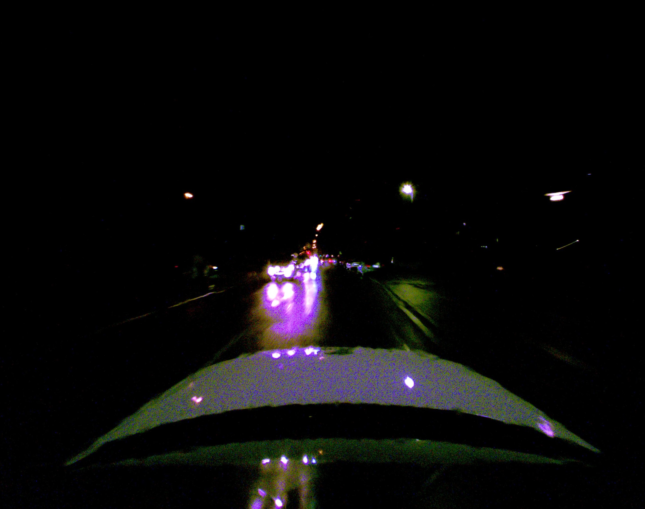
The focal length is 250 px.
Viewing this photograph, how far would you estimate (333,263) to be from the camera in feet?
215

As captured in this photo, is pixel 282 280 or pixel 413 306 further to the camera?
pixel 282 280

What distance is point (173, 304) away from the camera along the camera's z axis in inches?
346

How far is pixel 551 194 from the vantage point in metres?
13.4

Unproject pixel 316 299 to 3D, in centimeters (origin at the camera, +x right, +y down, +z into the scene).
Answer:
(-22, 160, 879)

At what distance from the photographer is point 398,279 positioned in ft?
57.8

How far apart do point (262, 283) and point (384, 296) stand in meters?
8.63

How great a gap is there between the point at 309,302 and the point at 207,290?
19.7ft

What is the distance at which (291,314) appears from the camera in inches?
269

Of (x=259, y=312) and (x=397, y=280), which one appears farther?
(x=397, y=280)

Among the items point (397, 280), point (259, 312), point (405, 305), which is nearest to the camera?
point (259, 312)

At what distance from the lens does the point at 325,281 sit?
16327 millimetres

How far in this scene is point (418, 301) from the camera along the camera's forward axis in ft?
25.5

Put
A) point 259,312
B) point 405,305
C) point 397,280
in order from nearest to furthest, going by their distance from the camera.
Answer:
point 259,312
point 405,305
point 397,280

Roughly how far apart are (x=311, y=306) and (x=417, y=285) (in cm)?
778

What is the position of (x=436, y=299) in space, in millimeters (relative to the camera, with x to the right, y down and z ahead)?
(3908, 1520, 8344)

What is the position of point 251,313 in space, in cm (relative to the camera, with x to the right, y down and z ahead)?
(-199, 163, 695)

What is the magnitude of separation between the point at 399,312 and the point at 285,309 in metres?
3.34

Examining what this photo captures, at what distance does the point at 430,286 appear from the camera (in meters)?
12.7

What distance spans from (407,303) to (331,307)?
2.38m

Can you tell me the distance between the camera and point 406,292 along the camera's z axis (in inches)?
399

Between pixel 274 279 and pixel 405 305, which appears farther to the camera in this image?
pixel 274 279

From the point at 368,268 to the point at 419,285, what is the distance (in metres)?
8.58
